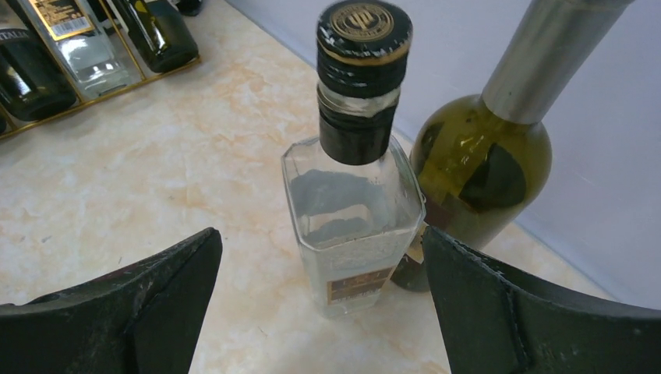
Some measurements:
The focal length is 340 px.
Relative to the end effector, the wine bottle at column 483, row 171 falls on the right.
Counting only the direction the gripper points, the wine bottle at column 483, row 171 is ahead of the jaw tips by 1.3 in.
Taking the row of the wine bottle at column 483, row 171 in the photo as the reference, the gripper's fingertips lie below it.
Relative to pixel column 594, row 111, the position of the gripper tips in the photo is lower.
